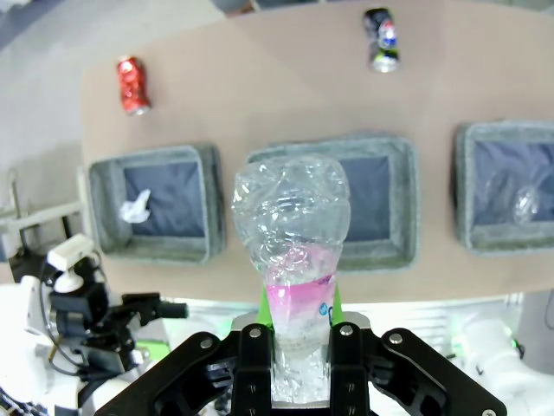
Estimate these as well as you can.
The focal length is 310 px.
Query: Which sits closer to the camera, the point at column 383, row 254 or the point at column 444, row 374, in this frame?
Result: The point at column 444, row 374.
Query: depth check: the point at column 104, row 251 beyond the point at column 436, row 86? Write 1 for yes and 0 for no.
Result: 1
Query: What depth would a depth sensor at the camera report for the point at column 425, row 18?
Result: 46.3 centimeters.
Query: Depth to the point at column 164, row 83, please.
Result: 61.3 centimeters.
